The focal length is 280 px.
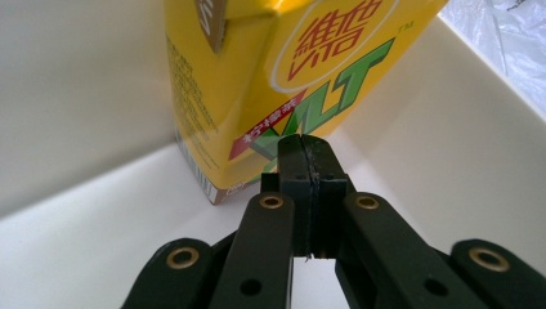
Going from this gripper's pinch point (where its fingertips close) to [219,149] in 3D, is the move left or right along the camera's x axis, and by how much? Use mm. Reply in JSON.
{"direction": "left", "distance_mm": 27}

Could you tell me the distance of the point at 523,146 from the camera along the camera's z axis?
0.099 meters

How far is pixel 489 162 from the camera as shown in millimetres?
110

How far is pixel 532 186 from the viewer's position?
10.1 centimetres

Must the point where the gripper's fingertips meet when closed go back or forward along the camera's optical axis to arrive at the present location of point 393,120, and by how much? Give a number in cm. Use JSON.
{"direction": "forward", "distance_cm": 2.5}

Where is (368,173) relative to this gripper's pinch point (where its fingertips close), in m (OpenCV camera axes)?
(0.045, 0.009, 0.049)

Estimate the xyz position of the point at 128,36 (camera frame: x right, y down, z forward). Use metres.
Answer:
(-0.045, -0.037, 0.087)

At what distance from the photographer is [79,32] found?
77mm

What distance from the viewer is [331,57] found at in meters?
0.069

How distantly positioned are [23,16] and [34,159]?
5.7 centimetres

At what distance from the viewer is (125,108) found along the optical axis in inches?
4.31

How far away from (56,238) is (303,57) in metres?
0.124

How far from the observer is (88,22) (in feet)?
0.251

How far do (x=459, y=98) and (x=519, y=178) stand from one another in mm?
37

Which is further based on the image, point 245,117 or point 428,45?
point 428,45

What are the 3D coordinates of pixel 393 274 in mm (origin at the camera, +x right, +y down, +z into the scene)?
(22, 22, 50)

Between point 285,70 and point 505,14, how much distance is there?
341mm

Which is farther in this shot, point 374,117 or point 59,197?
point 374,117

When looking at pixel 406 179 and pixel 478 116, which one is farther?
pixel 406 179

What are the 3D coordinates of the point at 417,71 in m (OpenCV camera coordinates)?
(0.061, -0.035, 0.117)

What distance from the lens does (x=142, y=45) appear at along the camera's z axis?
3.63 inches

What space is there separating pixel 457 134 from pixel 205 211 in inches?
4.56

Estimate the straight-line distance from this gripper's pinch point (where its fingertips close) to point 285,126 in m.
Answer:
0.022

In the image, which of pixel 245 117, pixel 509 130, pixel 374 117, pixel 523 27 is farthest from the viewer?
pixel 523 27

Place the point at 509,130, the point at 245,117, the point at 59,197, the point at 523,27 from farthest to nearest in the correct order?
the point at 523,27 → the point at 59,197 → the point at 509,130 → the point at 245,117

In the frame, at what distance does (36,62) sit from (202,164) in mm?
59

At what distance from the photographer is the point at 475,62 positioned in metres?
0.100
